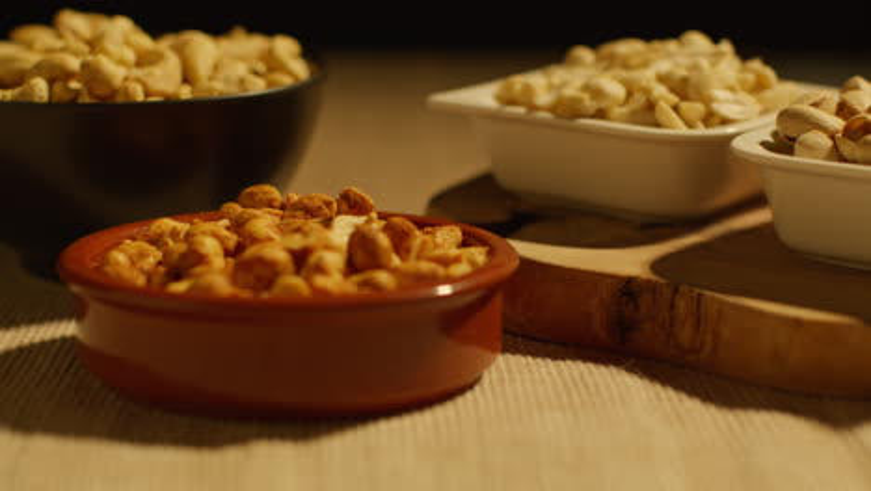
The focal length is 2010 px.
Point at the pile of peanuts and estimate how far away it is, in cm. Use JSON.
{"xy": [291, 248], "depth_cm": 51.5}
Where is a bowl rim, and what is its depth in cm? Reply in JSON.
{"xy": [120, 291], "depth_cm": 50.6}
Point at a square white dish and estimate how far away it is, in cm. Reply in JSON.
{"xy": [605, 159], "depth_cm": 62.2}
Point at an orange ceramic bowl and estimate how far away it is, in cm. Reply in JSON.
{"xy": [289, 337], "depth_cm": 49.8}
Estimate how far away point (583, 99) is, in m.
0.622
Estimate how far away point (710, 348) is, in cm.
55.4
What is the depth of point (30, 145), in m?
0.595
